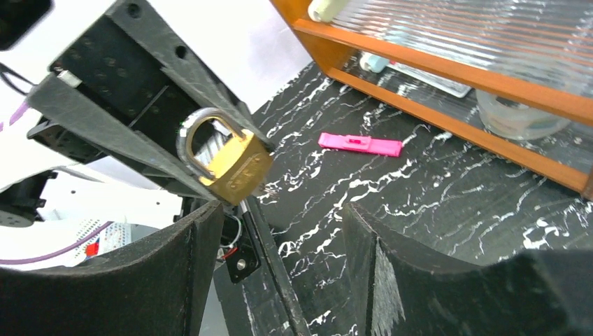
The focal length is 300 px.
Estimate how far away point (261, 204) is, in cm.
62.3
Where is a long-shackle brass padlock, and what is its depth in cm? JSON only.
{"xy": [233, 174], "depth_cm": 16.0}
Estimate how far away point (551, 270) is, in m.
0.033
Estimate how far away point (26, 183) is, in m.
0.416
